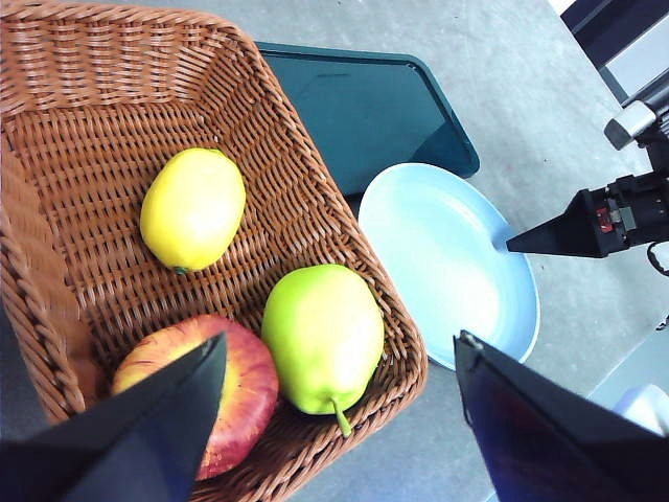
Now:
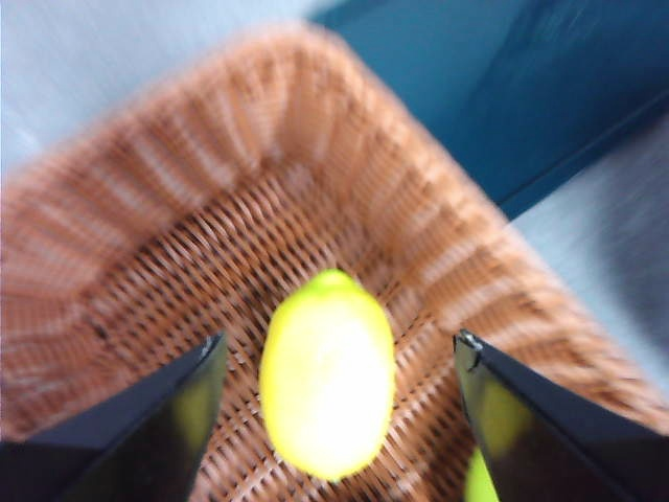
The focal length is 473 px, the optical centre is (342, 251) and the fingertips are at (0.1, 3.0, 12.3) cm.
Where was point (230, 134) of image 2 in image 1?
[161, 61]
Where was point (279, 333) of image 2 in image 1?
[172, 167]
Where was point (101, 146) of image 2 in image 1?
[76, 14]
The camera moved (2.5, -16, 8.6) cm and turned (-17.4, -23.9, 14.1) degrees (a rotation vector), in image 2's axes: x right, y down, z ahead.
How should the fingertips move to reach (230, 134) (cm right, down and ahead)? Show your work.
Same point in image 1: (161, 61)
Lens distortion: small
Without the rotation = (161, 61) rotated by (17.4, 23.9, -14.1) degrees = (292, -73)
Parallax in y = -73 − 134 = -207 px
Pixels from centre = -73 − 251 = -324 px
Depth = (focal length × move down − pixels from centre × move ahead) ÷ parallax = (473 × (-16) − (-324) × 8.6) ÷ (-207) = (-7568 − (-2786.4)) ÷ (-207) = -4781.6 ÷ (-207) = 23.1 cm
Right of the camera = (x − centre x) × depth ÷ focal length = (230 − 342) × 23.1 ÷ 473 = -5.5 cm
Down from the camera = (y − centre y) × depth ÷ focal length = (134 − 251) × 23.1 ÷ 473 = -5.7 cm
From the fingertips = (right, down, depth) − fingertips = (-5.5, -5.7, 23.1) − (0.1, 3.0, 12.3) = (-5.6, -8.7, 10.8) cm
Between the fingers? no
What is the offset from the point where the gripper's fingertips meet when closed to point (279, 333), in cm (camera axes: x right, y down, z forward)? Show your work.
Same point in image 1: (172, 167)
Lens distortion: small
Without the rotation = (172, 167) rotated by (17.4, 23.9, -14.1) degrees = (336, 39)
Parallax in y = 39 − 333 = -294 px
Pixels from centre = 39 − 251 = -212 px
Depth = (focal length × move down − pixels from centre × move ahead) ÷ parallax = (473 × (-16) − (-212) × 8.6) ÷ (-294) = (-7568 − (-1823.2)) ÷ (-294) = -5744.8 ÷ (-294) = 19.5 cm
Right of the camera = (x − centre x) × depth ÷ focal length = (279 − 342) × 19.5 ÷ 473 = -2.6 cm
Down from the camera = (y − centre y) × depth ÷ focal length = (333 − 251) × 19.5 ÷ 473 = 3.4 cm
From the fingertips = (right, down, depth) − fingertips = (-2.6, 3.4, 19.5) − (0.1, 3.0, 12.3) = (-2.7, 0.4, 7.2) cm
Between the fingers? no
